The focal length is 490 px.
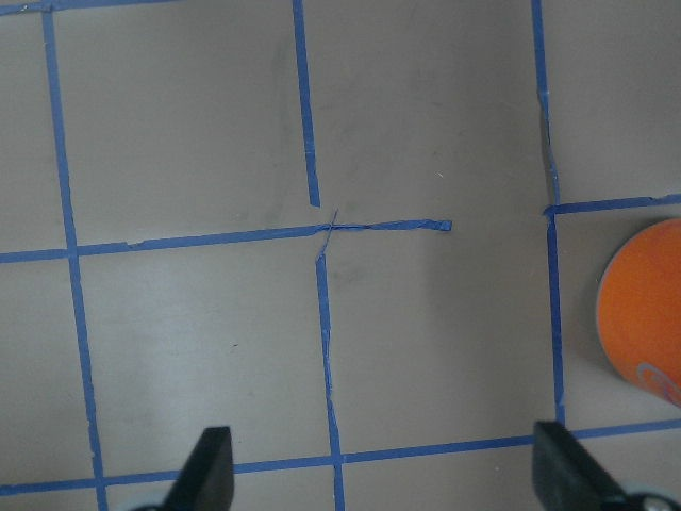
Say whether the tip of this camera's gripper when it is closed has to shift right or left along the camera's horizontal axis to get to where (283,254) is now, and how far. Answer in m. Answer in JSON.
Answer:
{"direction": "left", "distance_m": 0.071}

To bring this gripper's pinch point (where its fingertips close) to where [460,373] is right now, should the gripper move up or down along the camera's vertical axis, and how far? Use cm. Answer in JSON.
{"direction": "down", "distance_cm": 6.2}

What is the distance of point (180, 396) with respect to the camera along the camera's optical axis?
0.503 meters

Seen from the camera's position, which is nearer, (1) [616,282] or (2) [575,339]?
(1) [616,282]

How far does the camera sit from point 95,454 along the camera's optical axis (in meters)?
0.504

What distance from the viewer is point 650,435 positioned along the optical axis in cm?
52.3

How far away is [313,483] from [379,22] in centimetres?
47.2

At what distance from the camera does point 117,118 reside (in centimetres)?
48.3

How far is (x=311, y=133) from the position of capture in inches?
19.33

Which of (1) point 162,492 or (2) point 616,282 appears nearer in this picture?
(2) point 616,282

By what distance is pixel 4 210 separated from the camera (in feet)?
1.592

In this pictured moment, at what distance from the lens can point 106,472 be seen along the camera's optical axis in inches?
19.90

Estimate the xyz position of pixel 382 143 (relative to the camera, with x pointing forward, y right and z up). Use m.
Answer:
(0.494, 0.040, 0.114)

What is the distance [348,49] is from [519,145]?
0.644 feet

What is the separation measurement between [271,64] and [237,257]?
7.59 inches

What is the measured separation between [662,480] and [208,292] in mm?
520

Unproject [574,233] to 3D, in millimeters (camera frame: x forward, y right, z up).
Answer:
(506, 238, 24)

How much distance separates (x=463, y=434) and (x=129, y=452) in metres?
0.345

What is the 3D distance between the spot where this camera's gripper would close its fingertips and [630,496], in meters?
0.073

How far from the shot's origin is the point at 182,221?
1.614ft

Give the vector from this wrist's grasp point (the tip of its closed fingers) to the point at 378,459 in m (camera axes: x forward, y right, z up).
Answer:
(0.353, 0.025, -0.152)

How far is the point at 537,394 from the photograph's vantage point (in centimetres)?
51.6

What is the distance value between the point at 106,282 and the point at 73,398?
124 mm

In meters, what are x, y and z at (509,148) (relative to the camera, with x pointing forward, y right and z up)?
(0.499, 0.169, 0.110)

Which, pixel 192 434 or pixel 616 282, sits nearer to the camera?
pixel 616 282
